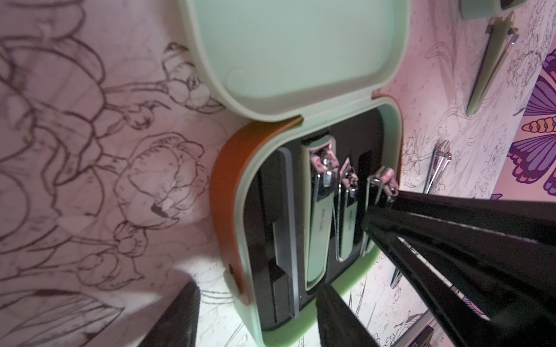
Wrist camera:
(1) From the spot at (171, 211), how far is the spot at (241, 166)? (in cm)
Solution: Roughly 3.1cm.
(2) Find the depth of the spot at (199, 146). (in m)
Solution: I'd estimate 0.079m.
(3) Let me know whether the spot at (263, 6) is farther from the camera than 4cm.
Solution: yes
